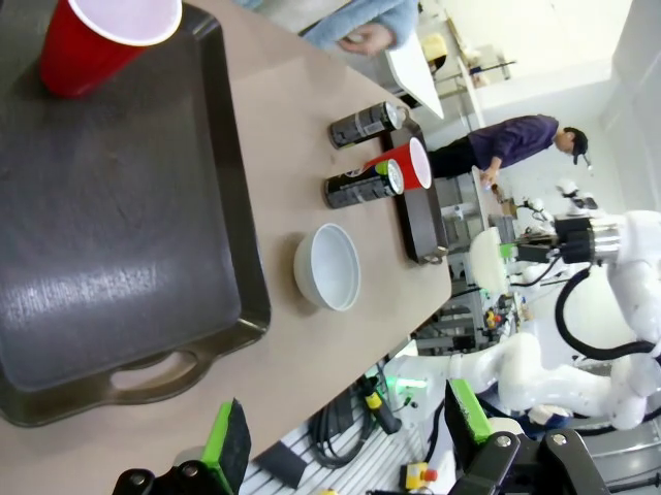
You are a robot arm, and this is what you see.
What's nearer the camera in this picture, the spot at pixel 290,223 or the spot at pixel 247,398?
spot at pixel 247,398
What distance separates the spot at pixel 646,237 from the spot at pixel 247,398 in cm? Leave out the unit.
66.3
The spot at pixel 311,466 from the spot at pixel 67,252, distance in cm? Leave out the unit.
60.2
Compare the depth of the spot at pixel 365,92 and the spot at pixel 311,466. Which is farther?
spot at pixel 365,92
